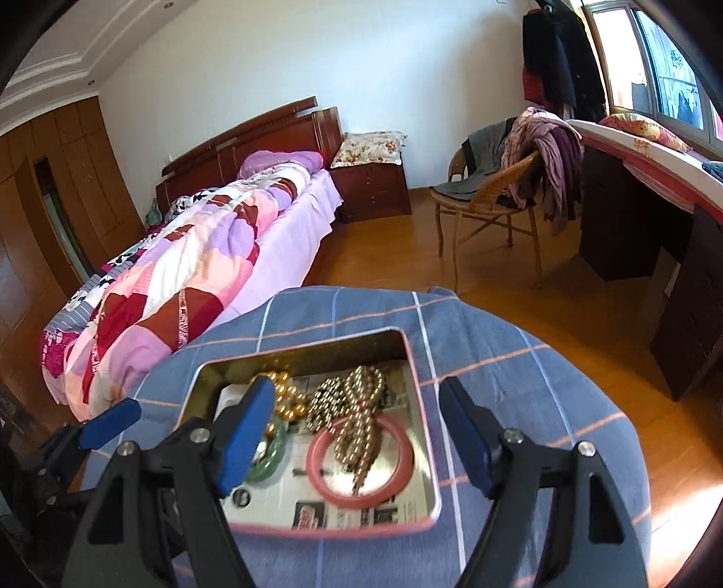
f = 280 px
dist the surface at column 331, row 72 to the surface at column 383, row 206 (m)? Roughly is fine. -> Approximately 1.2 m
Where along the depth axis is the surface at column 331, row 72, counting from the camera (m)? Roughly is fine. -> Approximately 1.6 m
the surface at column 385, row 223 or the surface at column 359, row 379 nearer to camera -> The surface at column 359, row 379
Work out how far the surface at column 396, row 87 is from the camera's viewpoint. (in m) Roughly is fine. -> Approximately 1.6 m
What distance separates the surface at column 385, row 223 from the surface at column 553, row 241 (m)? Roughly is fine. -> Approximately 1.2 m
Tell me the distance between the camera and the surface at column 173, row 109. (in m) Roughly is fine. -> Approximately 1.8 m
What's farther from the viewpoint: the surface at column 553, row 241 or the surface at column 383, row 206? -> The surface at column 383, row 206
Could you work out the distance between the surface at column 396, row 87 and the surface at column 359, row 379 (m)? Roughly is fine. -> Approximately 2.3 m
